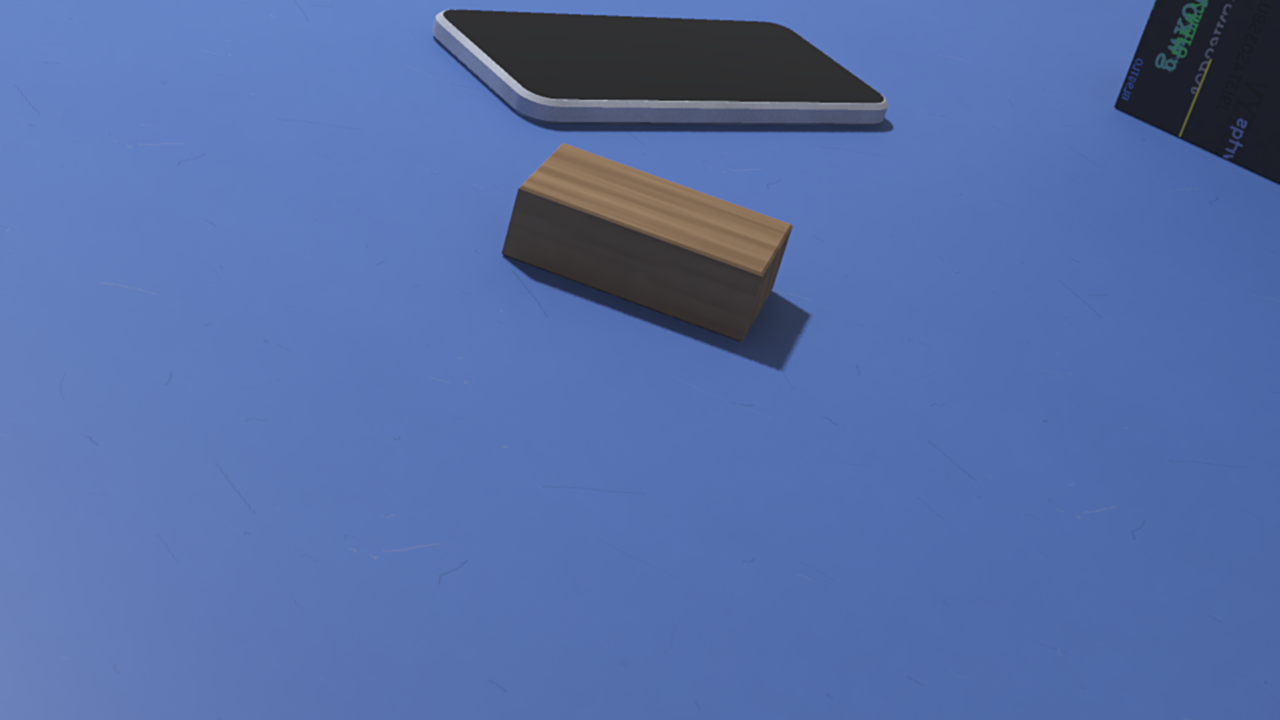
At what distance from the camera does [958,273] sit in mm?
647

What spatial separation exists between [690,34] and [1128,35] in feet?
0.853

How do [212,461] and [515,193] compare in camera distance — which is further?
[515,193]

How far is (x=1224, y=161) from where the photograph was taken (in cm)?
80.8

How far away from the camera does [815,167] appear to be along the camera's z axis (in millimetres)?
693

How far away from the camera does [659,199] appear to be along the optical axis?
58.3 centimetres

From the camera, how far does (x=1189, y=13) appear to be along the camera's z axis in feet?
2.636

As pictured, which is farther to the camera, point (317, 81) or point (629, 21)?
point (629, 21)

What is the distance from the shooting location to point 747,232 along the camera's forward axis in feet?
1.900

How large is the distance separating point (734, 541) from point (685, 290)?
4.09 inches

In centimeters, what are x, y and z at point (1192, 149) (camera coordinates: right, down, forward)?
(20.5, -7.8, 81.1)

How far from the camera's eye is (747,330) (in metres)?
0.572

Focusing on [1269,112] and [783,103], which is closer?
[783,103]

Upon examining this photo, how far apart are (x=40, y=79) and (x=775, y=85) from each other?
0.246m

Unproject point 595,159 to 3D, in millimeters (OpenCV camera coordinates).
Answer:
(-12, -55, 596)

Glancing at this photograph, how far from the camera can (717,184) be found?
0.659 meters

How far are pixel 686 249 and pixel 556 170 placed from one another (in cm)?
4.6
